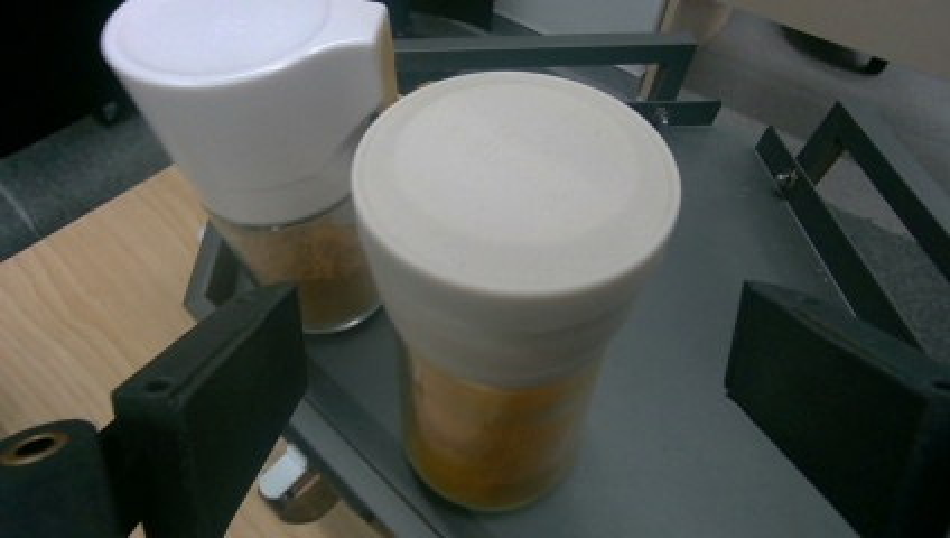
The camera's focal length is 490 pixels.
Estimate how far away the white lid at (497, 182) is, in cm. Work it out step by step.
Actual size ~ 5.0 cm
Endpoints: (355, 175), (680, 193)
Size in pixels = sqrt((680 - 355)**2 + (193 - 175)**2) = 325 px
Depth = focal length * actual size / size in pixels = 490 * 5.0 / 325 = 7.5 cm
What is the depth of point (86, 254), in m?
0.369
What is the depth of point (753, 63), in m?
1.600
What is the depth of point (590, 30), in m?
1.471
